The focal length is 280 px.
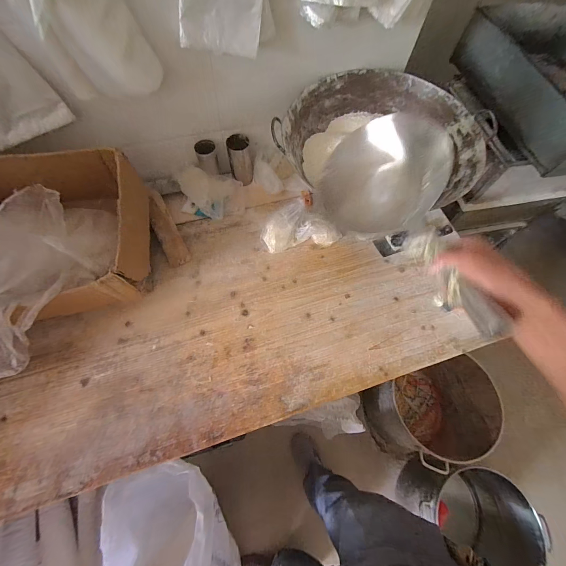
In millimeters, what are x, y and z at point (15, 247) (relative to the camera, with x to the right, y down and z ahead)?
(-529, -70, 560)

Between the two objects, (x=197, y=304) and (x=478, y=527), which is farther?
(x=478, y=527)

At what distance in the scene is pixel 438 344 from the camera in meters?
0.792

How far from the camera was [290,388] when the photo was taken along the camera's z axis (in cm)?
72.3

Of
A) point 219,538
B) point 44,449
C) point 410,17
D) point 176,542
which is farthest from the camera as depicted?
point 176,542

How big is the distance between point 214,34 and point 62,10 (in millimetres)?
279

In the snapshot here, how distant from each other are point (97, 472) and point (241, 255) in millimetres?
619

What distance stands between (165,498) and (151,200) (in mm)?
1002

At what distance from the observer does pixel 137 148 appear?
885 mm

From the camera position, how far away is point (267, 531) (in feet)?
3.785

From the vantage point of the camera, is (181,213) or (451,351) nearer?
(451,351)

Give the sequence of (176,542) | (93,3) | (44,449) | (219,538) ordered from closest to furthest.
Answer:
(93,3) → (44,449) → (219,538) → (176,542)

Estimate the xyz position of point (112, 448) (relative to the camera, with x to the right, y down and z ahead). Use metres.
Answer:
(-0.390, 0.377, 0.652)

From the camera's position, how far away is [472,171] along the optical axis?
2.391 ft

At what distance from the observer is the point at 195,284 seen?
82.7cm

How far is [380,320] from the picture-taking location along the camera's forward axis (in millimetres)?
815

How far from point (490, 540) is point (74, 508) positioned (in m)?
1.543

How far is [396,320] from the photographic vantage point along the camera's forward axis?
81.9cm

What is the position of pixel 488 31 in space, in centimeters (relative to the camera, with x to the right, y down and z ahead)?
(74.4, -91.1, 102.1)

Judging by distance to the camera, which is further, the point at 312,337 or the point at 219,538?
the point at 219,538

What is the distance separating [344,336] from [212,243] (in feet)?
1.600

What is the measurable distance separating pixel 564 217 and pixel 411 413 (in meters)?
1.555

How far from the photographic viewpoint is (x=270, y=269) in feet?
2.817
